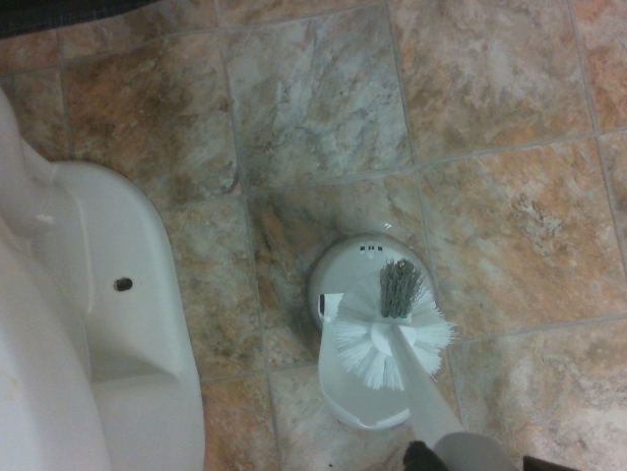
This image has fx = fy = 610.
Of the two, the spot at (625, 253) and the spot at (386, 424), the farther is the spot at (625, 253).
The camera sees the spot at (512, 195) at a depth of 65.6 centimeters.
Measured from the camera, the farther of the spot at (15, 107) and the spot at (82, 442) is the spot at (15, 107).
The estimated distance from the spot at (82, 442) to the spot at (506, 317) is 44.0 centimeters.
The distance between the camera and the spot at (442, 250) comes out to 65.6 centimeters.
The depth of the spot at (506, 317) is 64.1 centimeters.
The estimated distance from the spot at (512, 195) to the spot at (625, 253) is 12.7 centimeters.
